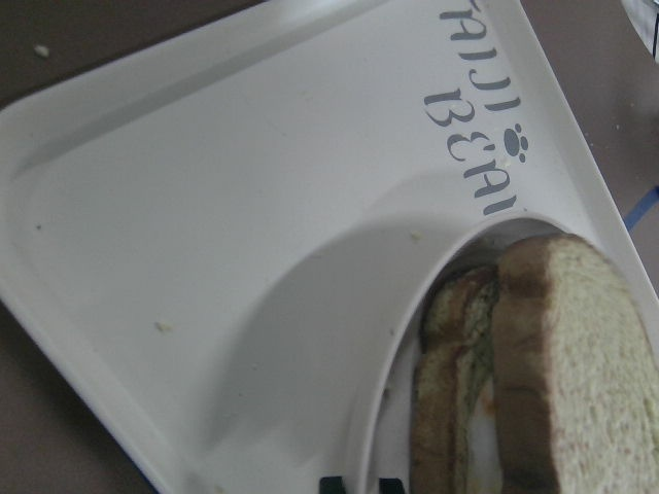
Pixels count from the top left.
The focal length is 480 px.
Input: Is point <231, 268> nearer to the point the photo was taken from than point <379, 271>?
Output: yes
Input: Report the depth value at point <566, 122>. (in m) No need to be exact.
Output: 0.27 meters
Input: Find the real distance, not the image one, between point <231, 268> and point <274, 356>. (in m) No need to be exact.
Output: 0.04 meters
